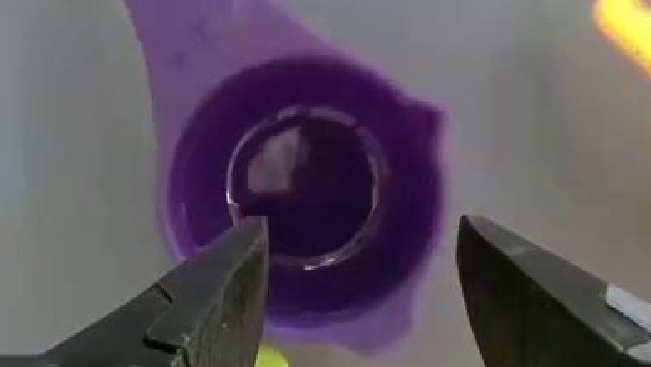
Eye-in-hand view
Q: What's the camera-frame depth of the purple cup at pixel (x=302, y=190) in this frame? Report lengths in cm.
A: The purple cup at pixel (x=302, y=190) sits about 16.6 centimeters away.
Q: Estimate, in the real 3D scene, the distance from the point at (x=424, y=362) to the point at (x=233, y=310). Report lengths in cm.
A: My estimate is 10.3 centimeters.
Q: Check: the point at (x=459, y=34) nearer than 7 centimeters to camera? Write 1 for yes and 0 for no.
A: 0
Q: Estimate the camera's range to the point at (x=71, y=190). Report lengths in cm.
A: Somewhere near 16.6 centimeters.
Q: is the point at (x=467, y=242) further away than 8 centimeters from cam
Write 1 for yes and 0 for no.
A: 1
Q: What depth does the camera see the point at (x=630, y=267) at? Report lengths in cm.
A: It's about 16.6 centimeters away.
